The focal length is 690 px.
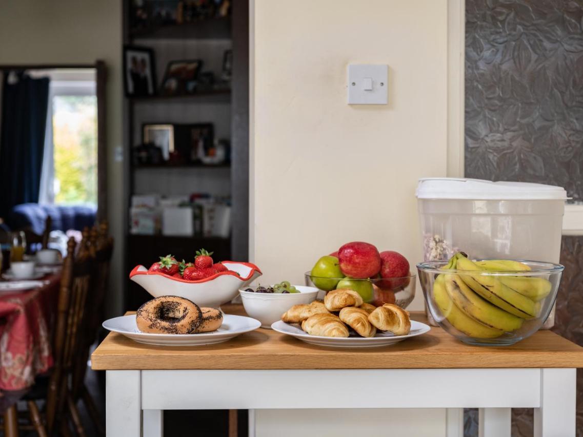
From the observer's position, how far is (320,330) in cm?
105

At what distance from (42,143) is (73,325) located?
6.11 m

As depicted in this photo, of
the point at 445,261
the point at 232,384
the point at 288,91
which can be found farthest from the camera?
the point at 288,91

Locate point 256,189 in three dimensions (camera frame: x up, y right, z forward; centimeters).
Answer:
(7, -8, 156)

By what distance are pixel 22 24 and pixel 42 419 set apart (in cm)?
354

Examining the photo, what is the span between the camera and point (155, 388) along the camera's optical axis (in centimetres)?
102

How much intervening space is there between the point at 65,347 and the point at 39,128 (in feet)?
20.2

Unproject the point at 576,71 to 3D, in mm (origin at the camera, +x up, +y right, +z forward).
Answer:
(337, 651, 1584)

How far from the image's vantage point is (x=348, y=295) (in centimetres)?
112

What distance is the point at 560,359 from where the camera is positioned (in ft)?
3.44

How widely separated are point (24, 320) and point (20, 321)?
0.7 inches

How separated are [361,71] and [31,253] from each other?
361cm

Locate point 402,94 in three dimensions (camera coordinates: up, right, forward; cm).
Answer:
(28, 25, 156)

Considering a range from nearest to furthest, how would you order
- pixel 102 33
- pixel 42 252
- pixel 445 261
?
1. pixel 445 261
2. pixel 42 252
3. pixel 102 33

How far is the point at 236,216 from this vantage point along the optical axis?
8.23 ft

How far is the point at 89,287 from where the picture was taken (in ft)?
8.77

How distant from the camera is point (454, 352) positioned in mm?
1051

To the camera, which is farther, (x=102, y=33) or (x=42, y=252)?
(x=102, y=33)

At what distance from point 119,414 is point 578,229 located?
1.11 metres

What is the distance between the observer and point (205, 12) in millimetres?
4093

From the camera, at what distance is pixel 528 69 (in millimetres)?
1583

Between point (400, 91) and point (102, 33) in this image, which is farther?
point (102, 33)

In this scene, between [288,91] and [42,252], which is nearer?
[288,91]
